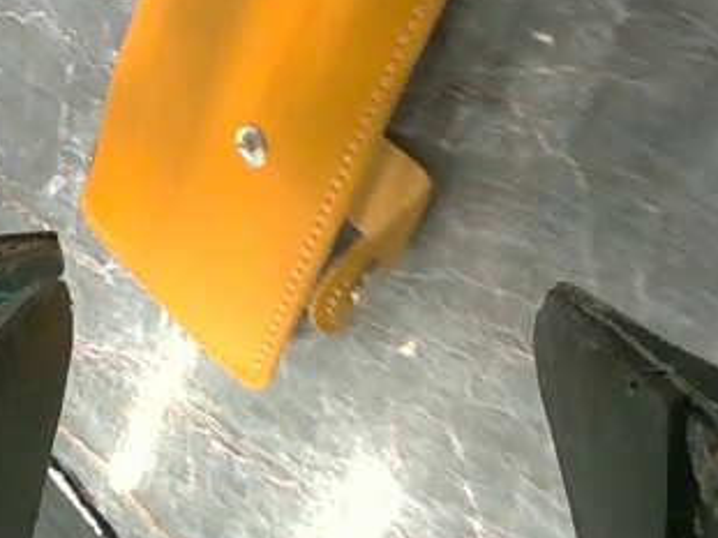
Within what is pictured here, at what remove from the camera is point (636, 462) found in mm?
111

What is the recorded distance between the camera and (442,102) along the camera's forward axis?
7.27 inches

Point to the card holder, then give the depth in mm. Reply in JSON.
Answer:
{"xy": [259, 160], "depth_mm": 192}

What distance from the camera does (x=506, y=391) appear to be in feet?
0.627

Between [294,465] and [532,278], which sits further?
[294,465]

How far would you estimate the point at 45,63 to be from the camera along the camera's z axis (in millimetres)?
258

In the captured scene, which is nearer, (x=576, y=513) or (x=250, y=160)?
(x=576, y=513)

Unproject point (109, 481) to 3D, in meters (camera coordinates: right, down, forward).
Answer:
(-0.077, 0.065, 0.280)

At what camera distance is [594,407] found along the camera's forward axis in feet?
0.413

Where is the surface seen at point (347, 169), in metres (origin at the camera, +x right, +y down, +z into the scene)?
(-0.002, -0.020, 0.179)

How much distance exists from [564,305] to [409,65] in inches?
2.26

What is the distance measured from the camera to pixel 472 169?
18.4 cm

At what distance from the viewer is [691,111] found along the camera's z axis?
157 mm

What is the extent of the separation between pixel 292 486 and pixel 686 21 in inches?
5.72

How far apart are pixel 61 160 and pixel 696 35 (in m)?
0.182

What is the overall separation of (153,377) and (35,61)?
0.327 feet

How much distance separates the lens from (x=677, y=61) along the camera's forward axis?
15.6 cm

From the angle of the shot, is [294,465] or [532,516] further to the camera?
[294,465]
